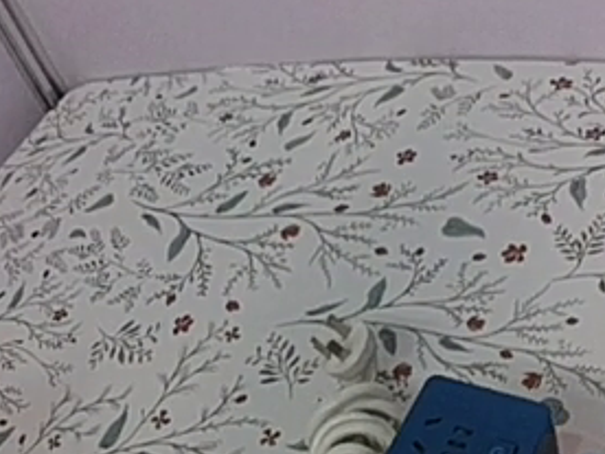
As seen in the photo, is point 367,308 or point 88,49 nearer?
point 367,308

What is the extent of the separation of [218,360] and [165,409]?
0.05 m

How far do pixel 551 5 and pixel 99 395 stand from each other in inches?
18.32

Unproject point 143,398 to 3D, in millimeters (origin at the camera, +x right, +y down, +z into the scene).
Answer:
(-109, 113, 492)

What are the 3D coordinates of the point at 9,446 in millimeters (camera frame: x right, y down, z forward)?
(-217, 153, 504)

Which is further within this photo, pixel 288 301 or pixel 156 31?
pixel 156 31

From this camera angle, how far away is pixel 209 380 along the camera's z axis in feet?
1.58

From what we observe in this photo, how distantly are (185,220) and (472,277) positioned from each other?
0.26 metres

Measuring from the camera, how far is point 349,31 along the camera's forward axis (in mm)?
695

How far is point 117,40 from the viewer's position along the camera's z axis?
84.1cm

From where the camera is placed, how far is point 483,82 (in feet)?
2.04

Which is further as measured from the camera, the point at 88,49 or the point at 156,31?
the point at 88,49

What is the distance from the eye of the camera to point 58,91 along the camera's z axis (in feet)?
3.08

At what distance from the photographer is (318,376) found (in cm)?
45.4

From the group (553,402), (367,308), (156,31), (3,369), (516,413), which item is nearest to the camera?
(516,413)

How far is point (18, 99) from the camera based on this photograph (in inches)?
35.80

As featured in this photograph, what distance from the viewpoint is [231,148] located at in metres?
0.68

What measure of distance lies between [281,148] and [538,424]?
40.9 centimetres

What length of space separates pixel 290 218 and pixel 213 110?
213mm

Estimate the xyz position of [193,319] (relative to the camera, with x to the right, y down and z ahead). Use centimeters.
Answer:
(-7.8, 6.5, 53.0)

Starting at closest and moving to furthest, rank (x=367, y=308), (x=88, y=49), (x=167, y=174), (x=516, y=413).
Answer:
1. (x=516, y=413)
2. (x=367, y=308)
3. (x=167, y=174)
4. (x=88, y=49)

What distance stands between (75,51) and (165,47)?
142 millimetres

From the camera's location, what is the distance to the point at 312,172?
1.988ft
